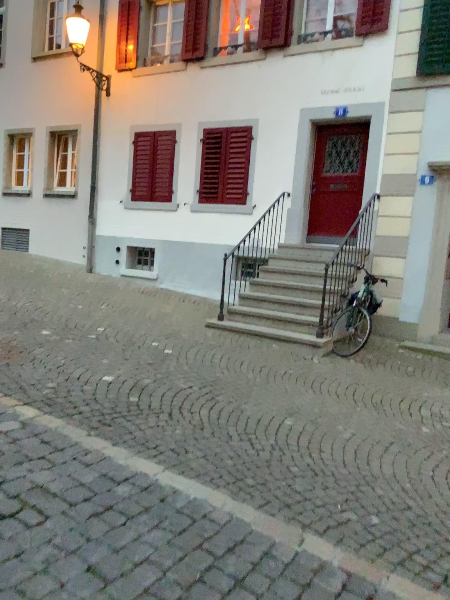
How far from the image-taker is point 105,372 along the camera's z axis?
15.0ft

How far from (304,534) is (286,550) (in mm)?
213

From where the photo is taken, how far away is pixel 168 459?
3092 millimetres

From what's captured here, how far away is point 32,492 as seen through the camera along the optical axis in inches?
96.4

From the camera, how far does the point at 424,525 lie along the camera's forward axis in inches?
109

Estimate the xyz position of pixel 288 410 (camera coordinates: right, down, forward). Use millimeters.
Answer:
(556, 1011, 4305)

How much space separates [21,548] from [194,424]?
5.92 ft

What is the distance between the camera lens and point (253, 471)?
10.3 ft

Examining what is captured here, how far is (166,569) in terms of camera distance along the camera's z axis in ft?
6.70

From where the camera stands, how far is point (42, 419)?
3363 millimetres

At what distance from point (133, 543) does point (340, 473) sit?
5.20 ft

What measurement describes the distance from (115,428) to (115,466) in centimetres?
55

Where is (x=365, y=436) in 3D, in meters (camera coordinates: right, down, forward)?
(1.13, 1.13, 3.95)

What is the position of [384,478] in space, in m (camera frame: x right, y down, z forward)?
(1.06, 1.22, 3.27)

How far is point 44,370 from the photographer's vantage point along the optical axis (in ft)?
14.4

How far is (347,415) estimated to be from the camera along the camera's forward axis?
4.38 m
